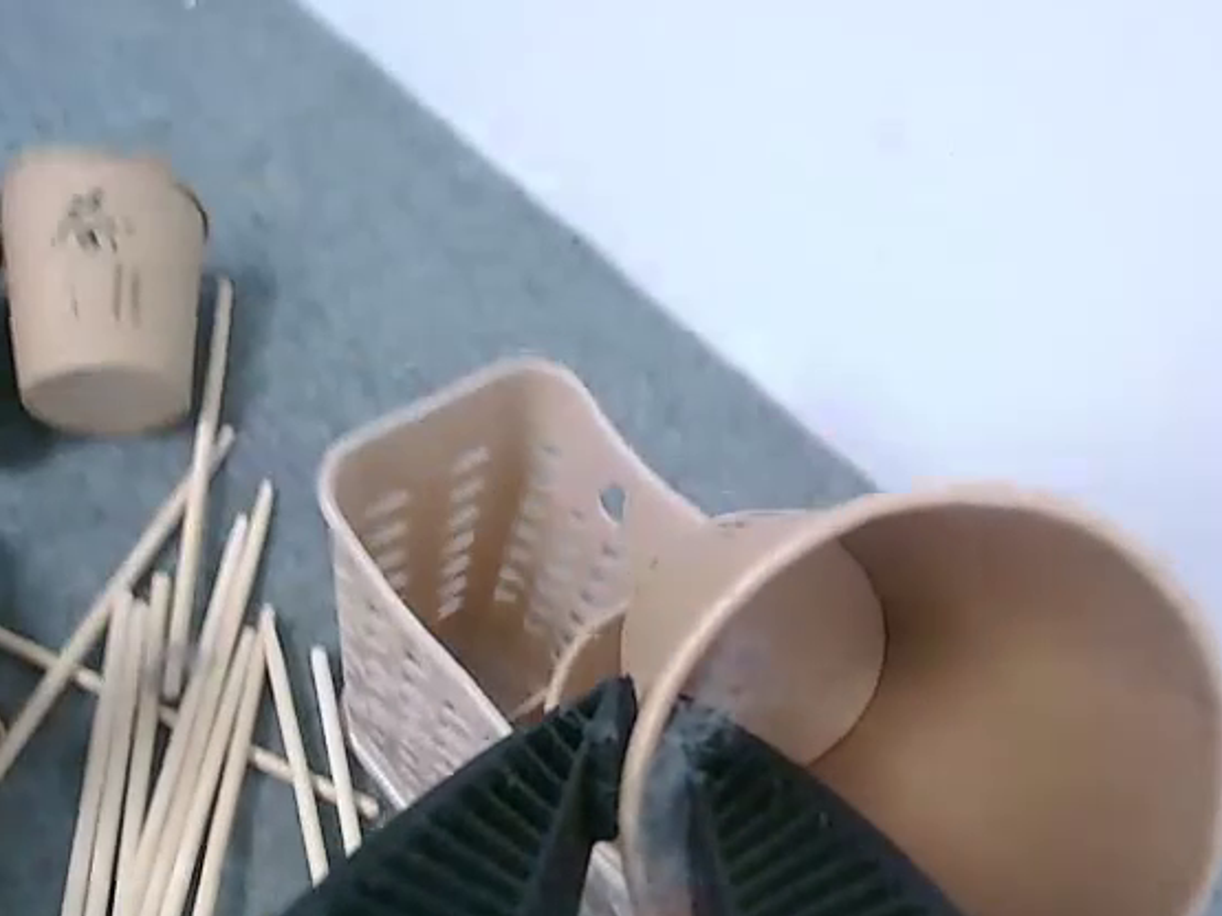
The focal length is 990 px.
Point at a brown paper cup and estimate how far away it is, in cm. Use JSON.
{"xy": [100, 230], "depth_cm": 41.2}
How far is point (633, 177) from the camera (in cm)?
53.6
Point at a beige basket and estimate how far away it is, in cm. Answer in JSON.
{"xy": [492, 511], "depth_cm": 35.6}
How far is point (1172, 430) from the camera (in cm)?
45.2
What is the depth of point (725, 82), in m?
0.470
